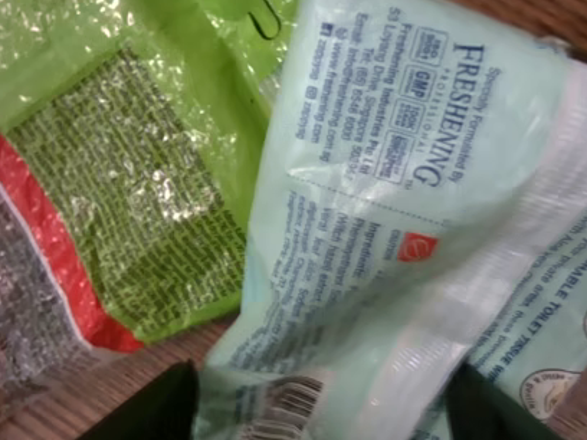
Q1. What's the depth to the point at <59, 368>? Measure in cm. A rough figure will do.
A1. 12

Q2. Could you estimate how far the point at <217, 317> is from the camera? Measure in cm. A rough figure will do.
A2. 11

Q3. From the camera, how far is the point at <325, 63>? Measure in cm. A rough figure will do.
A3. 6

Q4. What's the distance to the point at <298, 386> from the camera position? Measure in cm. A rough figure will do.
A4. 9

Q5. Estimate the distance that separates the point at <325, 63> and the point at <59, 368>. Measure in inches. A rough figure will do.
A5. 4

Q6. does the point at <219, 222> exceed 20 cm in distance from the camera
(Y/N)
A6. N

